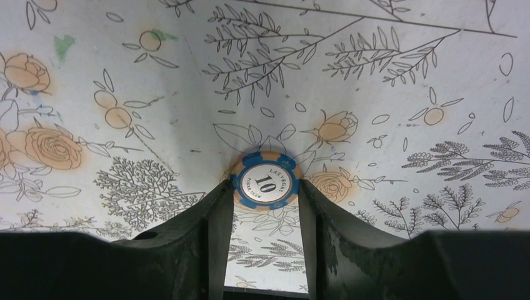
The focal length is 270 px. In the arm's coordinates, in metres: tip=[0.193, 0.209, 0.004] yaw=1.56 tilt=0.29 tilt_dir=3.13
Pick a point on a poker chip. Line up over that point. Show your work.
Poker chip: at (265, 175)
Going straight down, the gripper lands at: (266, 186)
Gap right in the picture ≈ 0.000 m
Gap up in the picture ≈ 0.008 m
Picture right, in the arm's axes = (cos(yaw), sin(yaw)) = (cos(1.56), sin(1.56)) = (0.011, 1.000)
Picture up, in the arm's axes = (-sin(yaw), cos(yaw)) = (-1.000, 0.011)
Move = gap right × picture right + gap up × picture up = 0.000 × (0.011, 1.000) + 0.008 × (-1.000, 0.011) = (-0.008, 0.000) m
Goal = tip + move = (0.193, 0.209) + (-0.008, 0.000) = (0.185, 0.209) m
Distance to move = √((-0.008)² + 0.000²) = 0.008 m
Lined up to begin with (within 0.02 m)? 0.008 < 0.02, so yes
